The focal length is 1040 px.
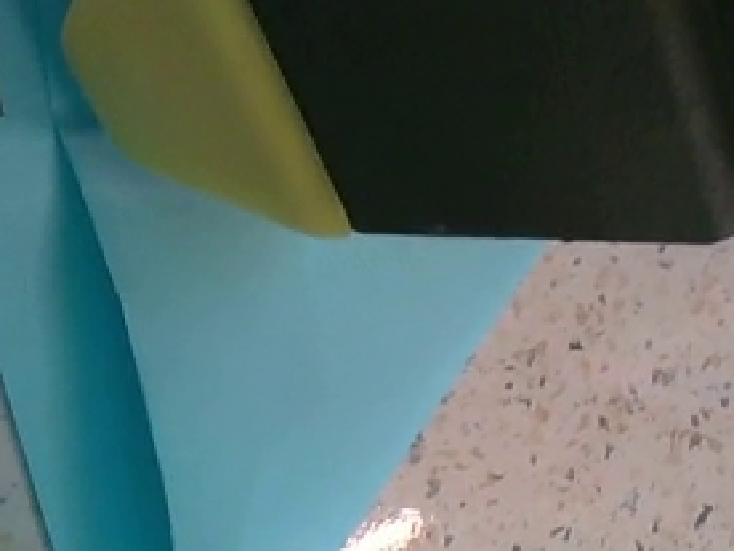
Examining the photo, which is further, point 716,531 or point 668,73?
point 716,531

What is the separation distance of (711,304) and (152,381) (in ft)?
0.346

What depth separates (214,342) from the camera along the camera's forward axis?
0.134 meters

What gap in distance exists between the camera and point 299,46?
8.8 centimetres

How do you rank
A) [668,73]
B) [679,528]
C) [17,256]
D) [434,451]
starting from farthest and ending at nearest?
1. [679,528]
2. [434,451]
3. [17,256]
4. [668,73]

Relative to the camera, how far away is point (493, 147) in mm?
87

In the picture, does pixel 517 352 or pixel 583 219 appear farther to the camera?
pixel 517 352

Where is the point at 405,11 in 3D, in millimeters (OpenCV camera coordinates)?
(3, -20, 84)

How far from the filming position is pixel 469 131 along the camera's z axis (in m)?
0.087

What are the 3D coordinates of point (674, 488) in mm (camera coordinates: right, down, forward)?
(55, 38, 179)

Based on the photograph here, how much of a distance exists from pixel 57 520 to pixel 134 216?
3.7 cm

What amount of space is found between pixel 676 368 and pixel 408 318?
59mm

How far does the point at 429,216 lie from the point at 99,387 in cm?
5.4

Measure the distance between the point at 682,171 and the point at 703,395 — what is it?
0.360ft

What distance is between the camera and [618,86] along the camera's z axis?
0.082 m

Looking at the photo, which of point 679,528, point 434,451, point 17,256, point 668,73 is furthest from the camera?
point 679,528

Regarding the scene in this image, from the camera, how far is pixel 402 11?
0.277 feet

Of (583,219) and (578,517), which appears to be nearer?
(583,219)

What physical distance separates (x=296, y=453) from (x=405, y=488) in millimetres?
19

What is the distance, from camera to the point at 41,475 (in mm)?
121

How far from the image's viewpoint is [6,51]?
0.402 feet

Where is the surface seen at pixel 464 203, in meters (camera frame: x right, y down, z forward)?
(0.008, -0.006, 0.090)

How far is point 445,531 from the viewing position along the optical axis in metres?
0.152
